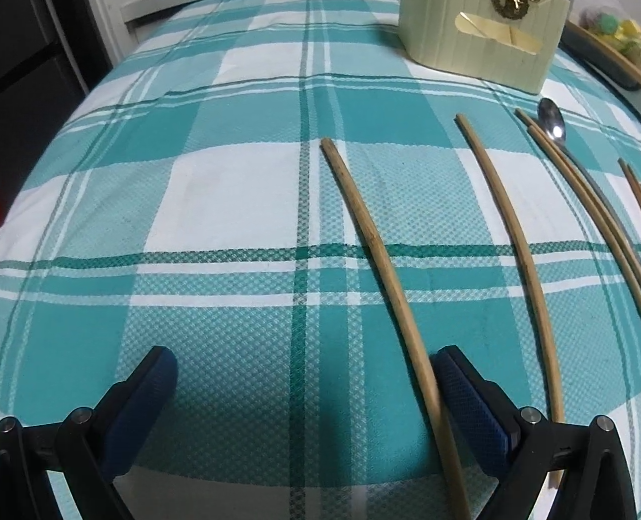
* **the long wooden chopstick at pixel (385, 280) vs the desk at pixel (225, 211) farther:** the desk
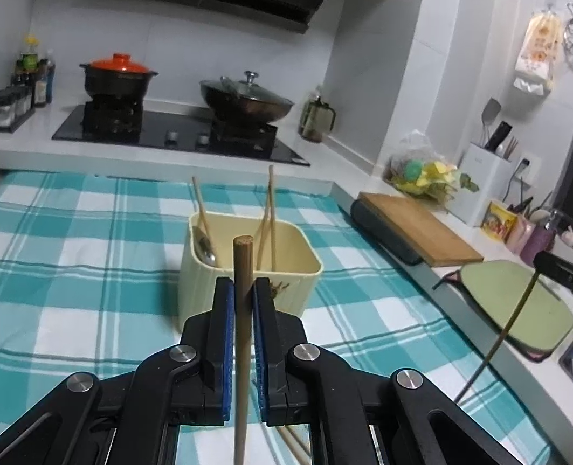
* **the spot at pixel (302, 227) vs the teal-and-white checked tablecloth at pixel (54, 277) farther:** the spot at pixel (302, 227)
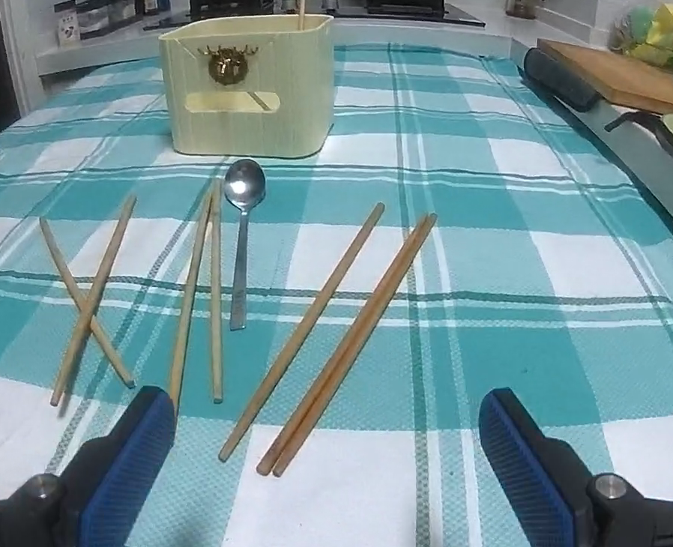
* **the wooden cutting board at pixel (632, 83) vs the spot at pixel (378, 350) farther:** the wooden cutting board at pixel (632, 83)
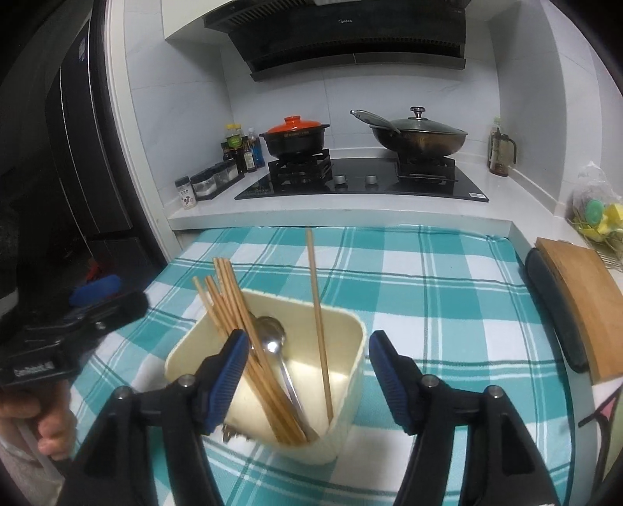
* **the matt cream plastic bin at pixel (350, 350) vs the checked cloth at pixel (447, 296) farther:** the checked cloth
